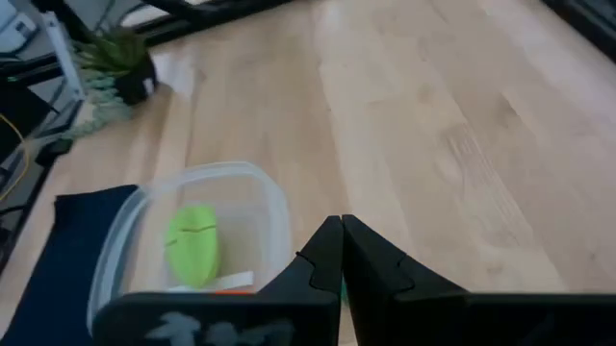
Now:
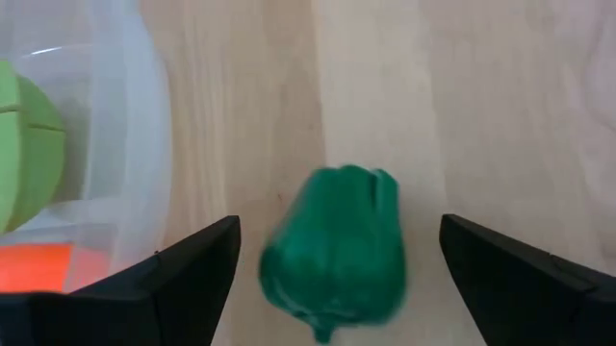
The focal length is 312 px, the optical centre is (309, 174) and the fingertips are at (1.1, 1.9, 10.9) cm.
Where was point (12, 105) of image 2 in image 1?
[213, 224]
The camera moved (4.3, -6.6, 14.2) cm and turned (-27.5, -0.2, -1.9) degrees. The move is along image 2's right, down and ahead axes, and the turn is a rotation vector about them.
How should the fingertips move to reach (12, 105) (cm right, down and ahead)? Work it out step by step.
Same point in image 1: (213, 224)
Lens distortion: small
Without the rotation = (213, 224) rotated by (27.5, 0.2, 1.9) degrees = (211, 67)
Parallax in x = 211 - 12 = 199 px
Pixels from centre = 211 - 309 = -98 px
Depth = (focal length · move right - pixels from centre · move ahead) / parallax = (312 · 4.3 - (-98) · 14.2) / 199 = (1341.6 - (-1391.6)) / 199 = 2733.2 / 199 = 13.7 cm
Right of the camera = (x - centre x) · depth / focal length = (12 - 309) · 13.7 / 312 = -13.0 cm
Down from the camera = (y - centre y) · depth / focal length = (105 - 174) · 13.7 / 312 = -3.0 cm
From the fingertips = (right, down, depth) - fingertips = (-13.0, -3.0, 13.7) - (1.1, 1.9, 10.9) = (-14.1, -4.9, 2.8) cm
Between the fingers? no
